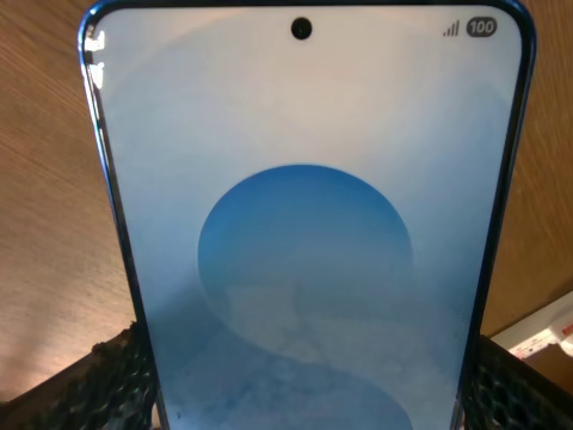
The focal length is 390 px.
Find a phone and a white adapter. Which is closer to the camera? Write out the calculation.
Phone: pixel (306, 120), depth ~ 6.7 cm
White adapter: pixel (562, 324), depth ~ 47.5 cm
Depths: 6.7 < 47.5
Closer to the camera: phone
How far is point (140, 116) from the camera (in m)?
0.067
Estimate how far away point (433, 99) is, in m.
0.065
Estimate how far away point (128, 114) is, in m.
0.067
